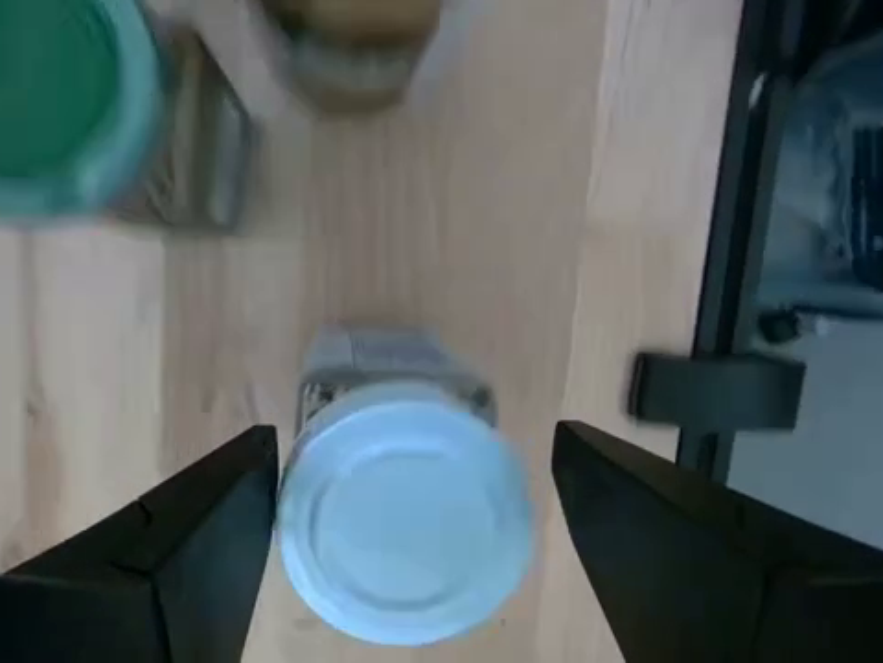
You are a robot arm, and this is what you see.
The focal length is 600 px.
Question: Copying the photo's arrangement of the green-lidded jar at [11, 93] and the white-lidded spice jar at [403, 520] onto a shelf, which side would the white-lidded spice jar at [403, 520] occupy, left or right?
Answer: right

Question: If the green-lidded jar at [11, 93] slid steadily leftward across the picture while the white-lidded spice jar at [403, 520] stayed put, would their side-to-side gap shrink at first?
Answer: no

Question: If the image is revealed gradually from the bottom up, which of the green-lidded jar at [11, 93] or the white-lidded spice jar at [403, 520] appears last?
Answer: the green-lidded jar

